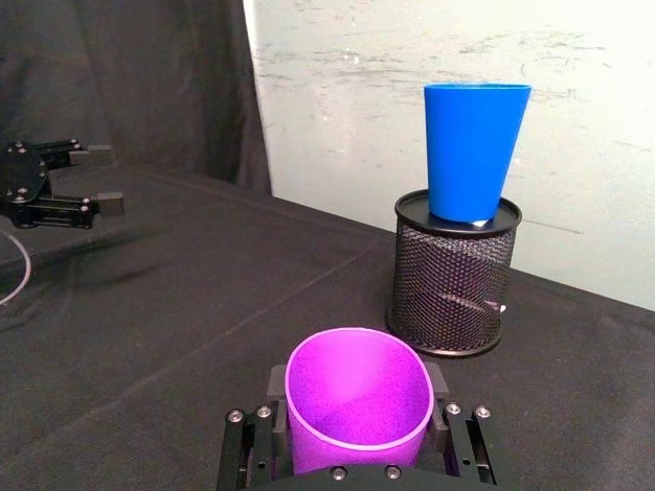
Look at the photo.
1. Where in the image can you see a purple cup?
(357,398)
